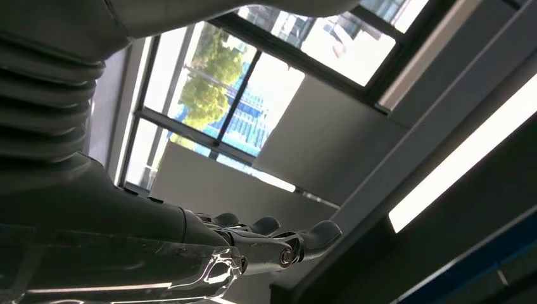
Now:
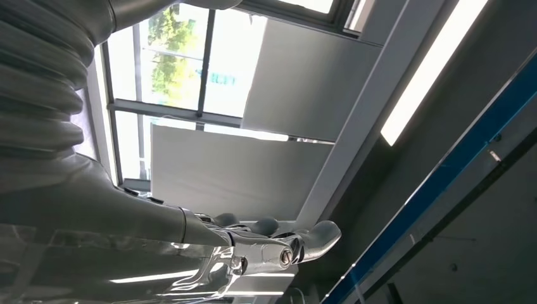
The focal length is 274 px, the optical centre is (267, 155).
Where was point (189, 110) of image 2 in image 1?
[208, 136]
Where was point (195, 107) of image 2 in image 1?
[215, 135]
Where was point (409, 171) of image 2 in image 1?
[407, 259]
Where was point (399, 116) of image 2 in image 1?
[410, 205]
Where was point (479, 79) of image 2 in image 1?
[498, 190]
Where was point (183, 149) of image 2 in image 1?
[191, 171]
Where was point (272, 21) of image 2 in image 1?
[310, 78]
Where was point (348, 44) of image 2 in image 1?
[376, 118]
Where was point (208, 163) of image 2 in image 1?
[210, 191]
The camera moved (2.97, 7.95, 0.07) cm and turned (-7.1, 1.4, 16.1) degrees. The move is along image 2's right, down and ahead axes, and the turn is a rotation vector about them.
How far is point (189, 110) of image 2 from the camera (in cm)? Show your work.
Match in image 1: (208, 136)
Lens distortion: small
Corrected for the turn = (208, 136) rotated by (7.1, -1.4, -16.1) degrees = (192, 120)
Shift in y = 120 - 110 = 10 px
Pixels from centre = 120 - 155 = -35 px
Depth = (focal length × move down - pixels from centre × move ahead) / shift = (274 × 7.95 - (-35) × 0.07) / 10 = (2178.3 - (-2.45)) / 10 = 2180.75 / 10 = 218.1 cm
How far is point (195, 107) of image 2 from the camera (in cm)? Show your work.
Match in image 1: (215, 135)
Lens distortion: small
Corrected for the turn = (215, 135) rotated by (7.1, -1.4, -16.1) degrees = (199, 117)
Shift in y = 117 - 107 = 10 px
Pixels from centre = 117 - 155 = -38 px
Depth = (focal length × move down - pixels from centre × move ahead) / shift = (274 × 7.95 - (-38) × 0.07) / 10 = (2178.3 - (-2.66)) / 10 = 2180.96 / 10 = 218.1 cm
